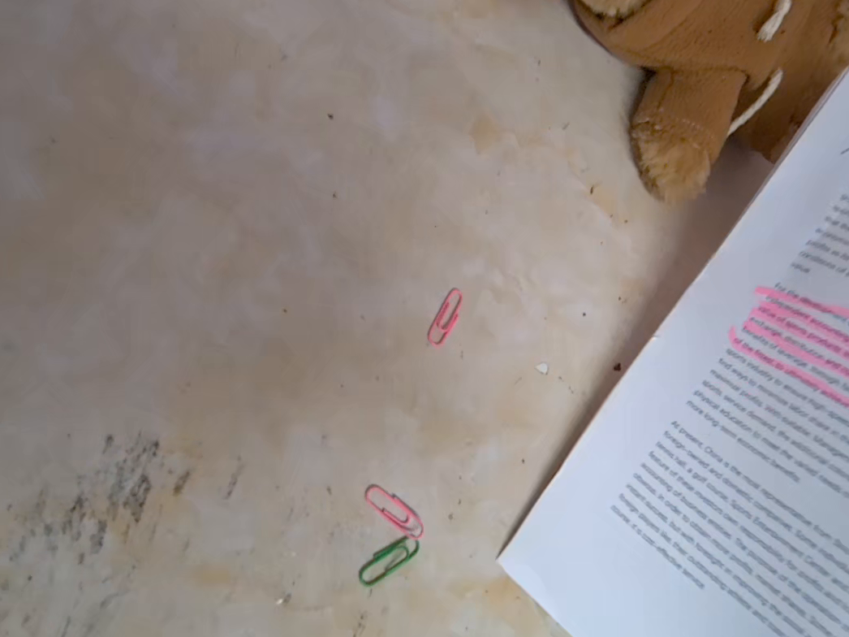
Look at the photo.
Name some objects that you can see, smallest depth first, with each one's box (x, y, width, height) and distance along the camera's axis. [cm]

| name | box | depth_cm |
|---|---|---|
| green paper clip | [359, 536, 61, 51] | 22.3 |
| pink paper clip | [364, 484, 60, 56] | 22.4 |

